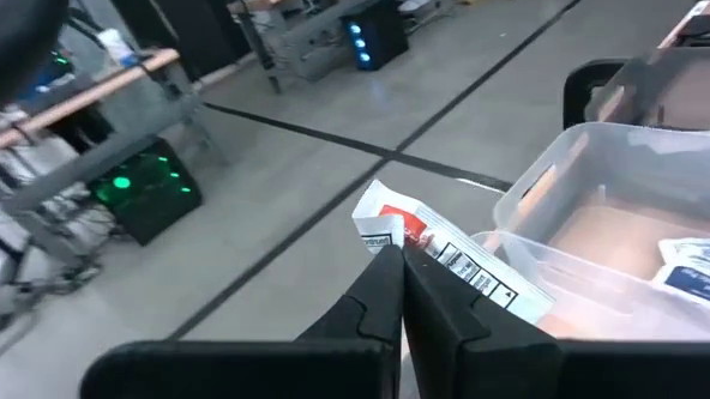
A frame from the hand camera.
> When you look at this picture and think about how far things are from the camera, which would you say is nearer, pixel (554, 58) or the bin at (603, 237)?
The bin at (603, 237), I think.
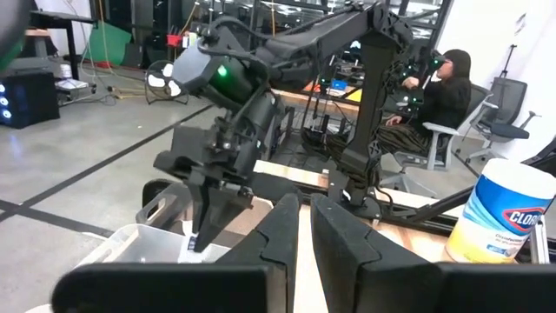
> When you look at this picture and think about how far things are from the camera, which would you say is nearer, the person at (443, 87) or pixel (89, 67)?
The person at (443, 87), I think.
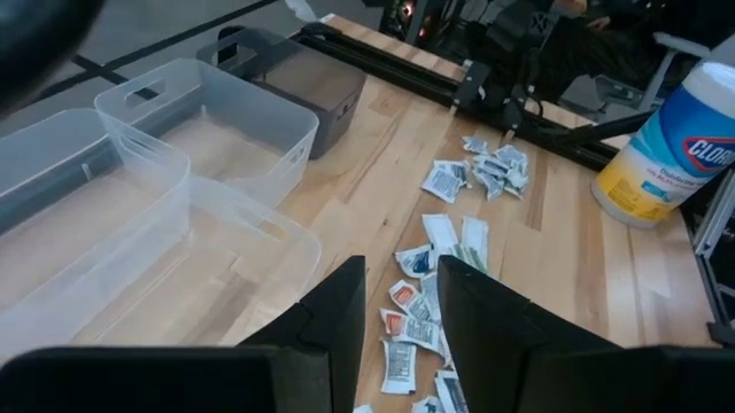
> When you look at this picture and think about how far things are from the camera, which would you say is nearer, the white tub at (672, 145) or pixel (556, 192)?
The white tub at (672, 145), I think.
